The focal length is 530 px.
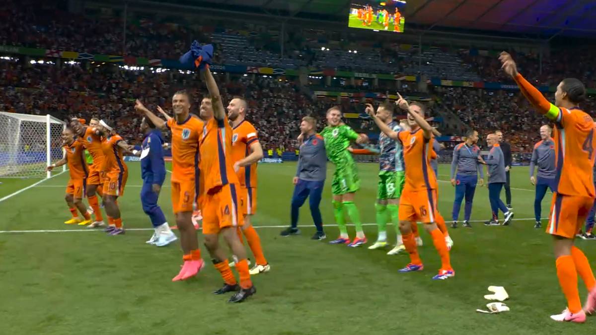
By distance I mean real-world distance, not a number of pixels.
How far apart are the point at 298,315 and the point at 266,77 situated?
4981cm

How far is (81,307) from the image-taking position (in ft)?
16.8

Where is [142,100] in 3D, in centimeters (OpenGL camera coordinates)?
(-1327, 567, -4481)

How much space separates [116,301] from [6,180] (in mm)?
18695

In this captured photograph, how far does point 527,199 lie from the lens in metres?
16.8

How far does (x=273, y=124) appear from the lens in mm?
48219

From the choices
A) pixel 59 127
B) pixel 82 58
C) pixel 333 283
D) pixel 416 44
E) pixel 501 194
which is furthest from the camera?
pixel 416 44

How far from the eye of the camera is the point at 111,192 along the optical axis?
31.6 ft

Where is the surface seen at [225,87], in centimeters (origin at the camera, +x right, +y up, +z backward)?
(-686, 759, -4959)

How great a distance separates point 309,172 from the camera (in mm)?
9266

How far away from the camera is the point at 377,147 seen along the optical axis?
884 cm

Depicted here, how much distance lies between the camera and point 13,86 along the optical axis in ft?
134

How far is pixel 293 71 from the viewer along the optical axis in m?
52.0

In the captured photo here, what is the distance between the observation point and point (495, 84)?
190 feet

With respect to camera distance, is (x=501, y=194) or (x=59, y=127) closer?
(x=501, y=194)

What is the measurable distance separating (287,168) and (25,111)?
837 inches

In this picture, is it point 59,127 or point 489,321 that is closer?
point 489,321

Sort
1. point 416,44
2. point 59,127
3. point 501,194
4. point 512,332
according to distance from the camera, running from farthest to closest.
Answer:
point 416,44, point 59,127, point 501,194, point 512,332

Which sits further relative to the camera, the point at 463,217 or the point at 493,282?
the point at 463,217

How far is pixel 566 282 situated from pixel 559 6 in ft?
170

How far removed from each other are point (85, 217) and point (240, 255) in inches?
257

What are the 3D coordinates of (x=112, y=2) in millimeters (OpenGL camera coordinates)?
(-16502, 14713, -46781)

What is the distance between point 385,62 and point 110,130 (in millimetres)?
49871
